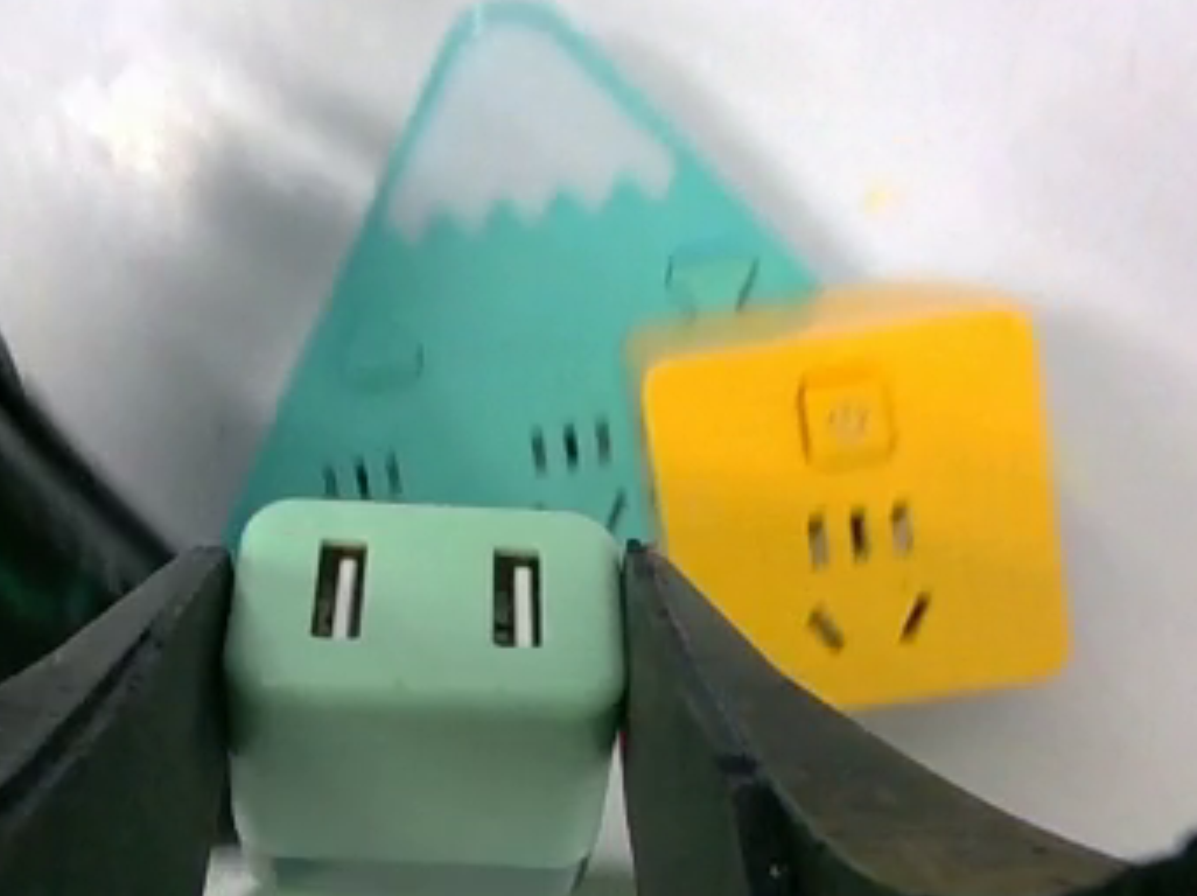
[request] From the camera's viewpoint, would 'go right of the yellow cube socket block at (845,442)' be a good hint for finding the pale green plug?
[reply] no
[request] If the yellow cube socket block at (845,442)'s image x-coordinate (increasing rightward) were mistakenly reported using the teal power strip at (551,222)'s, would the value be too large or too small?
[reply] too small
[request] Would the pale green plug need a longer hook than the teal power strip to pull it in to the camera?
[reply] no
